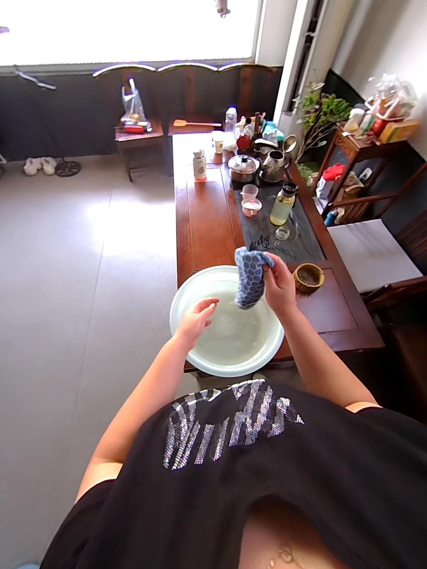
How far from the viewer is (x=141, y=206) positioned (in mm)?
2061

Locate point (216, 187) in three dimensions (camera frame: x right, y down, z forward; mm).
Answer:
(19, -560, 1164)

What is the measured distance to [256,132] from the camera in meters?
1.233

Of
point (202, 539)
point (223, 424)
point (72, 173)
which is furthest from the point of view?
point (72, 173)

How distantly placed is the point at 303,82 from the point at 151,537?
238.7 centimetres

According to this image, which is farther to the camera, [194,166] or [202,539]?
[194,166]

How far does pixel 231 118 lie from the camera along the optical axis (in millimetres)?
1210

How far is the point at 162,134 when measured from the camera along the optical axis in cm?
190.3

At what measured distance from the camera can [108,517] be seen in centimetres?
19.9

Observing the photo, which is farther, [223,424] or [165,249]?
[165,249]

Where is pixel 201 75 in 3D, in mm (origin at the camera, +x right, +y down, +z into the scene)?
(-104, -1837, 1775)

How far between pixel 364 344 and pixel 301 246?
48.5 centimetres

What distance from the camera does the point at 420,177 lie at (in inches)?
42.86

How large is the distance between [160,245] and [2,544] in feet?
6.356

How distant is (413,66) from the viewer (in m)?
1.183

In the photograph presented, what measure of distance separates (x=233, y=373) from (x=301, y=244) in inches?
27.66

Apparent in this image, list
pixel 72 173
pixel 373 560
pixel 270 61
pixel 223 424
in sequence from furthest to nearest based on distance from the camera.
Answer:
pixel 72 173
pixel 270 61
pixel 223 424
pixel 373 560

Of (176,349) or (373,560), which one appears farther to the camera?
(176,349)

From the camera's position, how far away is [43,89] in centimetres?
173.9

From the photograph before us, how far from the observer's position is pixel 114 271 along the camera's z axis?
1516mm

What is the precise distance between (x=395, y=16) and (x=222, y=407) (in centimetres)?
225.7

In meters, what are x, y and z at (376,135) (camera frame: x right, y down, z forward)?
(0.980, -0.899, 1.216)

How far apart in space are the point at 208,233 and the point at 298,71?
160.5 cm
